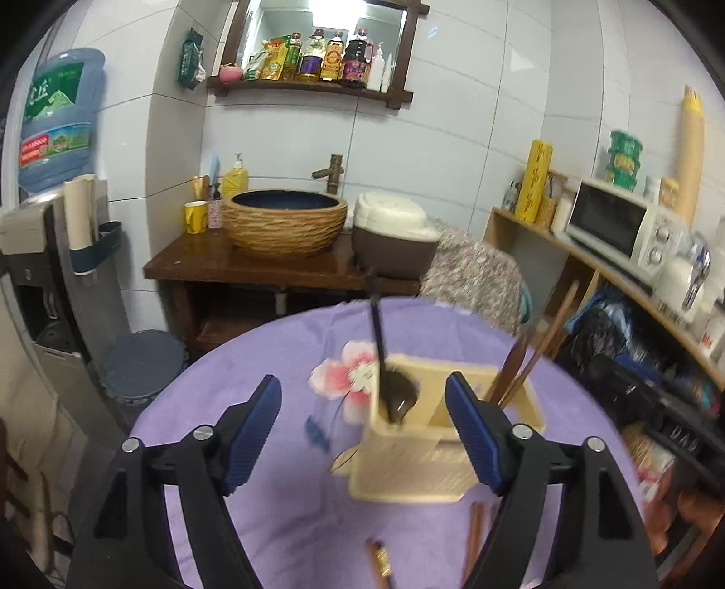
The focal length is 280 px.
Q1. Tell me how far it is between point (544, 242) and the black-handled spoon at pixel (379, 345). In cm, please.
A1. 118.5

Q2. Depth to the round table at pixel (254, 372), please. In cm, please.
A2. 36.9

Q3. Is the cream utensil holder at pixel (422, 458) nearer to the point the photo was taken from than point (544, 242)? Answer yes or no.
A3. Yes

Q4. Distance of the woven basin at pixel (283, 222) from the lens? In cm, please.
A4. 63.7

